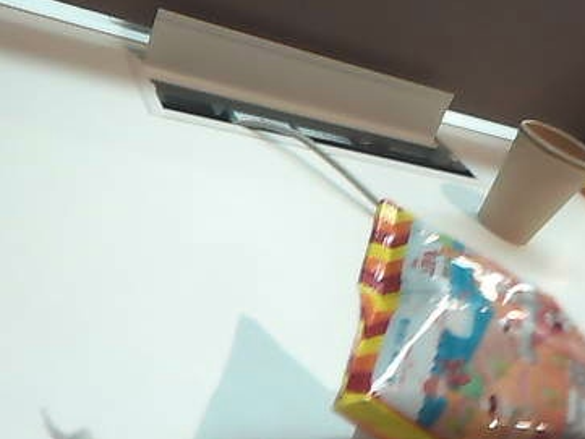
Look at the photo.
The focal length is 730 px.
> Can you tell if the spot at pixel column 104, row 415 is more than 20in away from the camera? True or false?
false
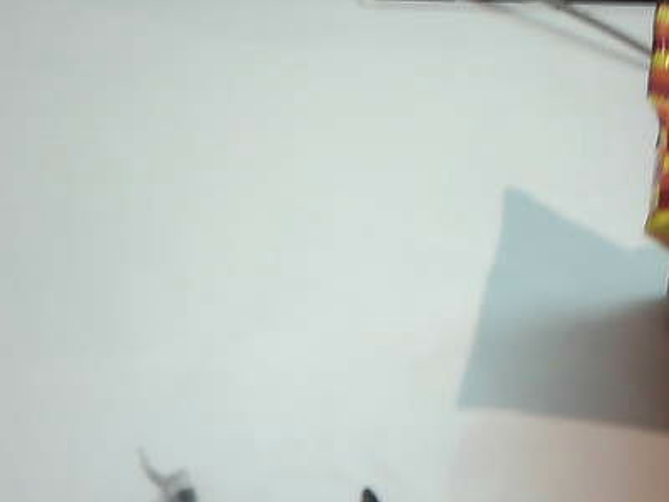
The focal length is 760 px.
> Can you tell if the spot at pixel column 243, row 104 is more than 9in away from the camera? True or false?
true
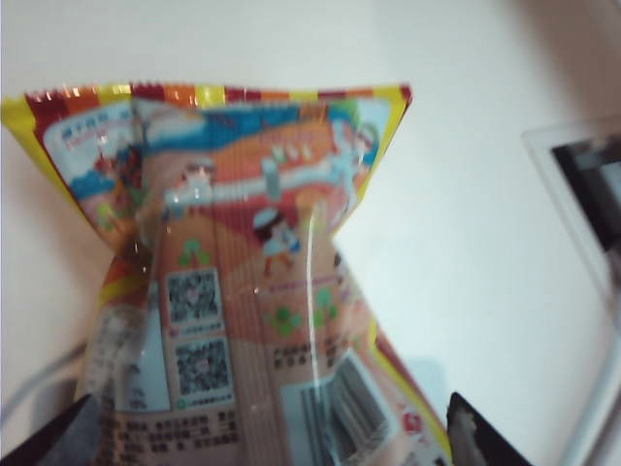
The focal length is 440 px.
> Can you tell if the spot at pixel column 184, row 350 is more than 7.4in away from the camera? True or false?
false
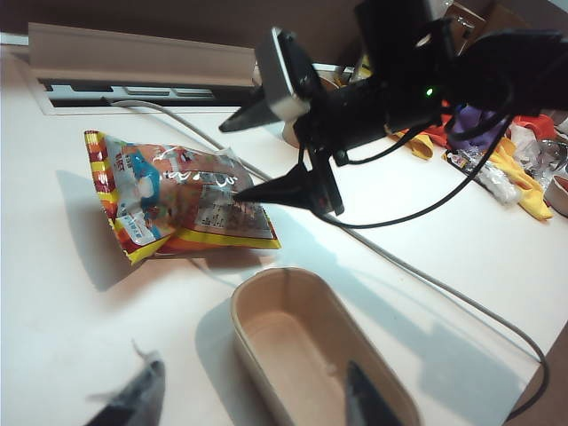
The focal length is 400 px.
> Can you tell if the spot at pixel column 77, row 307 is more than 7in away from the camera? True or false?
true
